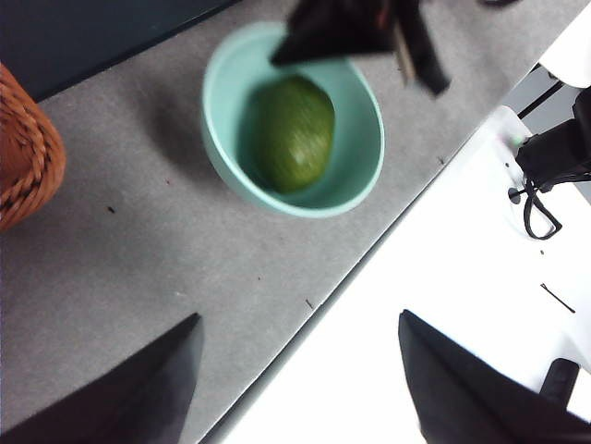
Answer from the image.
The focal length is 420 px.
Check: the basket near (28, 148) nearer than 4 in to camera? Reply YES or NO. NO
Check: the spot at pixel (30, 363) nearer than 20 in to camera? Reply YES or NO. YES
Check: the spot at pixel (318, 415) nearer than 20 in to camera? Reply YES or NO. YES
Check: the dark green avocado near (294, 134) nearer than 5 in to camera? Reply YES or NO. NO
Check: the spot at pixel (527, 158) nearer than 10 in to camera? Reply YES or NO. NO
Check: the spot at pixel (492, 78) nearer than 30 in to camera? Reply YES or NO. YES
